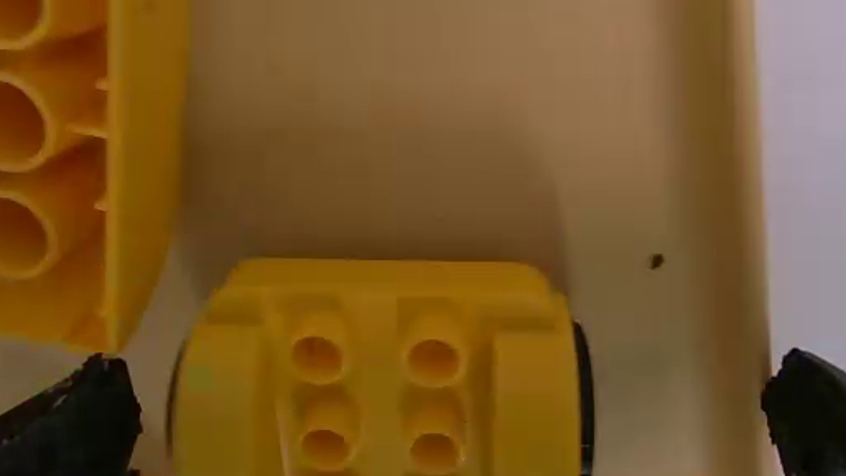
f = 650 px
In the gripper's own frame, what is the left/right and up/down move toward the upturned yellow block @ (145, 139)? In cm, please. left: 3.9 cm / up: 3.8 cm
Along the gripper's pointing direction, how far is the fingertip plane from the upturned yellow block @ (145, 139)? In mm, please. ~7 mm
